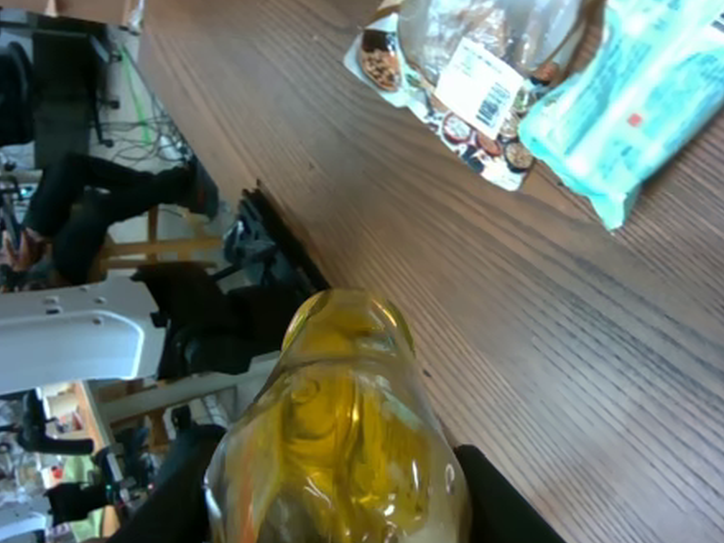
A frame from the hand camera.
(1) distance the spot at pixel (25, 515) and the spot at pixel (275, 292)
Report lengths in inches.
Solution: Looks like 45.1 in.
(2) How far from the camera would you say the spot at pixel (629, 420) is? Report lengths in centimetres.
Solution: Its depth is about 29.4 cm.
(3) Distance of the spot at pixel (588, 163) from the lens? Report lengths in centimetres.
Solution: Close to 26.5 cm.
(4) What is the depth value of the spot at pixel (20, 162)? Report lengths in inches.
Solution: Maybe 134.1 in.
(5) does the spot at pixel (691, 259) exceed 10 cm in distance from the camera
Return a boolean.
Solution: True
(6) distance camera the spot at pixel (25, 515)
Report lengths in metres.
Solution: About 1.203 m from the camera.
